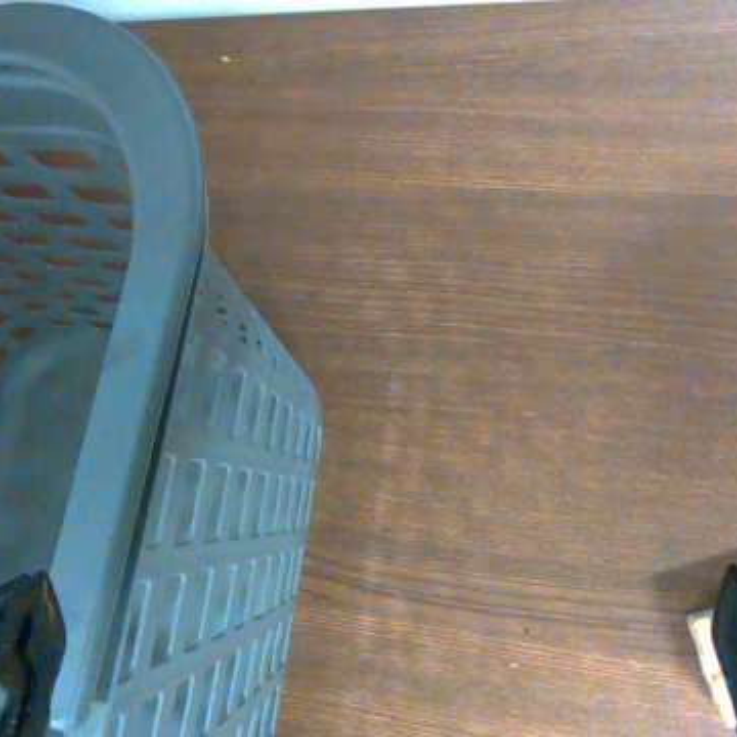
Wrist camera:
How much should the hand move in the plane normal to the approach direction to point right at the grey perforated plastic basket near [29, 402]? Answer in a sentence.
The alignment correction needed for the grey perforated plastic basket near [29, 402] in the gripper's own frame is 25.0 centimeters left and 14.7 centimeters down.
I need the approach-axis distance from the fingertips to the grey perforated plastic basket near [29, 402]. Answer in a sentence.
Measured along the approach axis, the fingertips are short of the grey perforated plastic basket near [29, 402] by 32.6 centimeters.
